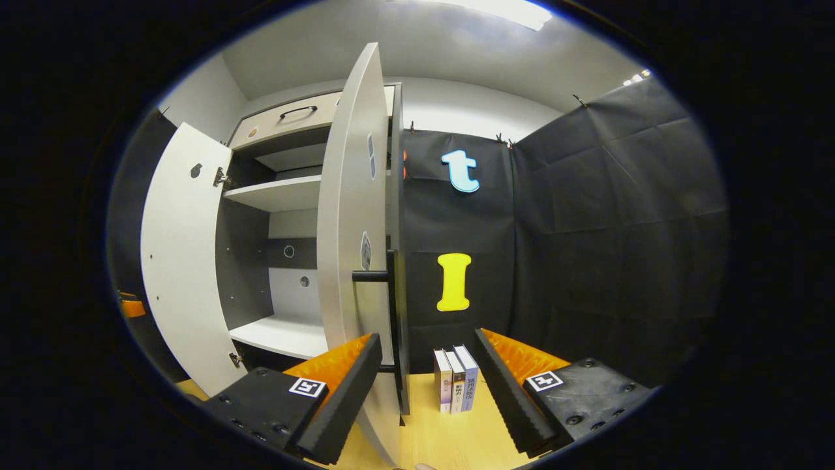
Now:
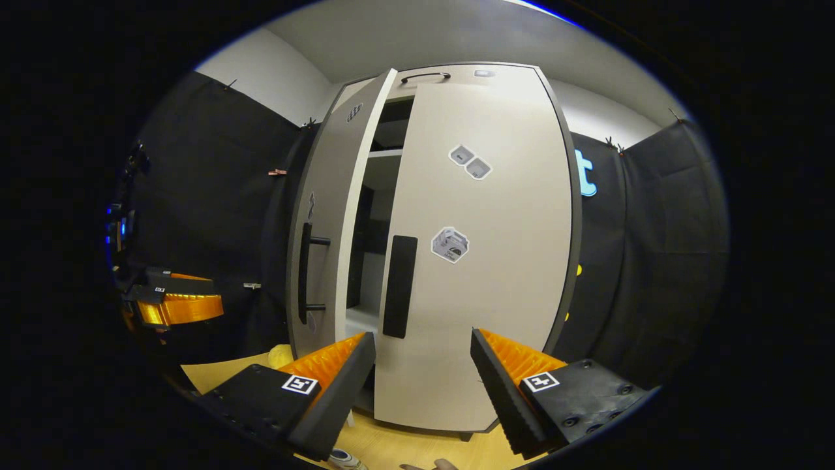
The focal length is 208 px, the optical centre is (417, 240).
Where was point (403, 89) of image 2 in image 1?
[282, 125]
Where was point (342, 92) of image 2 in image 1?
[239, 127]
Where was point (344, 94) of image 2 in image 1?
[240, 127]
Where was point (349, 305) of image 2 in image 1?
[264, 316]
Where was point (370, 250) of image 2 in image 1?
[270, 266]
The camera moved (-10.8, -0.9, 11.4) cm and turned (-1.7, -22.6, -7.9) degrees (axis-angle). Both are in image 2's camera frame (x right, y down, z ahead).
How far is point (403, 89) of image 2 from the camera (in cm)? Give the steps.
Match in image 1: (282, 125)
Lens distortion: too large to triangulate
Estimated depth: about 34.2 cm
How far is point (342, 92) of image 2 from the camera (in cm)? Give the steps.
Match in image 1: (239, 127)
Lens distortion: too large to triangulate
Estimated depth: about 39.9 cm
